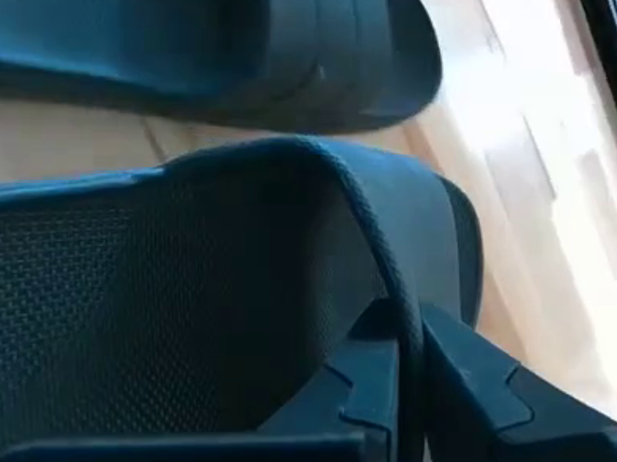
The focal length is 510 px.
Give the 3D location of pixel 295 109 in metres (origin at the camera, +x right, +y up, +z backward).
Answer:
(-0.004, 0.046, -0.196)

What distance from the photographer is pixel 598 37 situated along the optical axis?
1.268 feet

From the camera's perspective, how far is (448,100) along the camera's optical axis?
0.929 feet

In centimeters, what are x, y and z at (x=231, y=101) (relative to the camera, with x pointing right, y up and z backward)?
(-2.6, 4.4, -18.0)

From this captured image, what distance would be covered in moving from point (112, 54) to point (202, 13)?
3.3cm

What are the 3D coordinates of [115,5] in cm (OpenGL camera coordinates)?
(-5.9, 7.0, -16.7)

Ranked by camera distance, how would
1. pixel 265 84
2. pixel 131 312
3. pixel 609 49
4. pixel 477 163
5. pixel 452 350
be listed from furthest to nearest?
1. pixel 609 49
2. pixel 477 163
3. pixel 265 84
4. pixel 131 312
5. pixel 452 350

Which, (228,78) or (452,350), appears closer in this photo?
(452,350)

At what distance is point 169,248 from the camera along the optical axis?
129 mm

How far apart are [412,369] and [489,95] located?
0.858 ft

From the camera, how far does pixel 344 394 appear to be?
0.065 meters

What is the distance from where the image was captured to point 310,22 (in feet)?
0.545

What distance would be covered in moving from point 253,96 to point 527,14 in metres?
0.257

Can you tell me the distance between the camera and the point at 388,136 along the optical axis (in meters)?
0.255

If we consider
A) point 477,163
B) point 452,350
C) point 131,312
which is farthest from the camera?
point 477,163

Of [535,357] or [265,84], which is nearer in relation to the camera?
[265,84]

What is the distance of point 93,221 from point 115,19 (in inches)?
3.07

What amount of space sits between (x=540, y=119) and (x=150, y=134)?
0.257m

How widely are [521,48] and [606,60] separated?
0.371 feet

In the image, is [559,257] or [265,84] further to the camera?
[559,257]

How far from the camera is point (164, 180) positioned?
129mm

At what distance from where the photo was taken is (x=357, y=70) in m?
0.188

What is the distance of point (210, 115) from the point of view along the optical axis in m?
0.193
